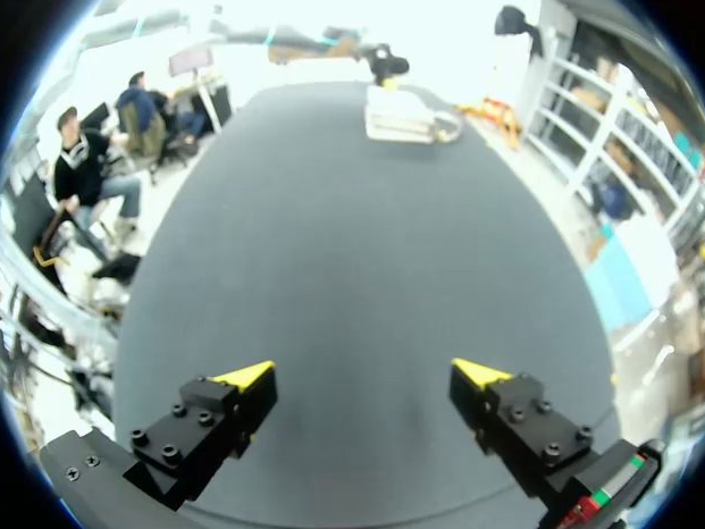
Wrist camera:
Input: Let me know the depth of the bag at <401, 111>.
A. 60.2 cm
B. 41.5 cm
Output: B. 41.5 cm
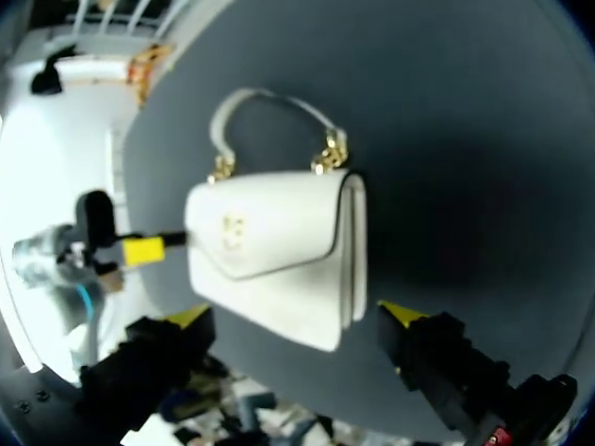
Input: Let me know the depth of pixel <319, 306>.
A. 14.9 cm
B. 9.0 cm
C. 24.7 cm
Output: A. 14.9 cm
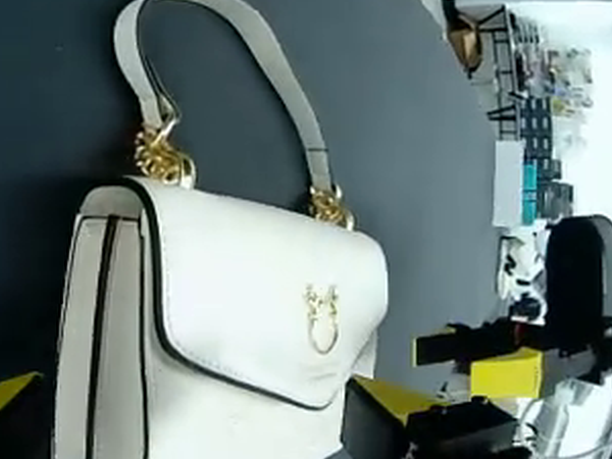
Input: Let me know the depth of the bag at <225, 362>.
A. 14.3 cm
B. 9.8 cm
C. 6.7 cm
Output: A. 14.3 cm
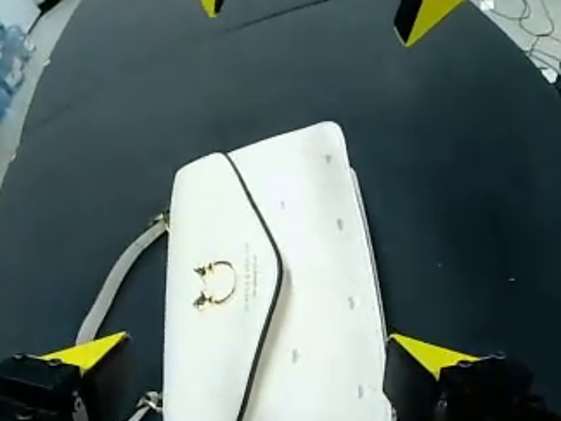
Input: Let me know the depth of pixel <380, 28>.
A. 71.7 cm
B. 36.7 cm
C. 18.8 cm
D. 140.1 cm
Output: B. 36.7 cm
